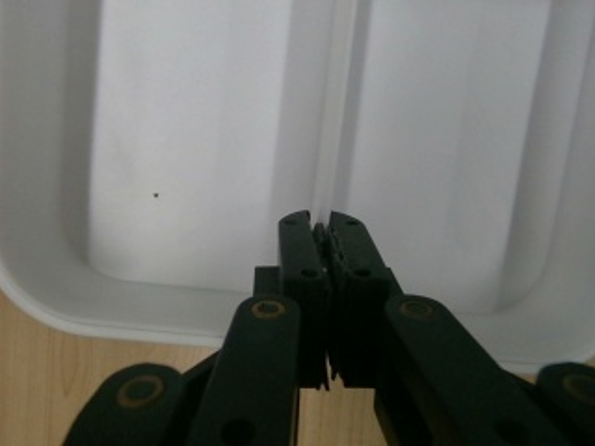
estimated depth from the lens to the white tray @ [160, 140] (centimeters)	17.9
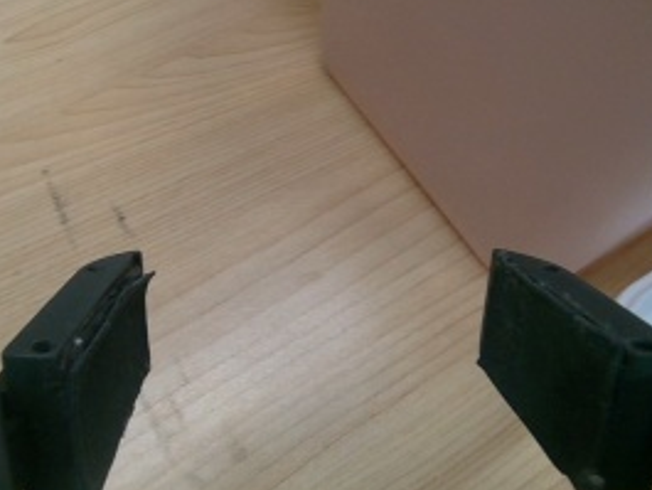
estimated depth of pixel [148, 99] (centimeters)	23.0
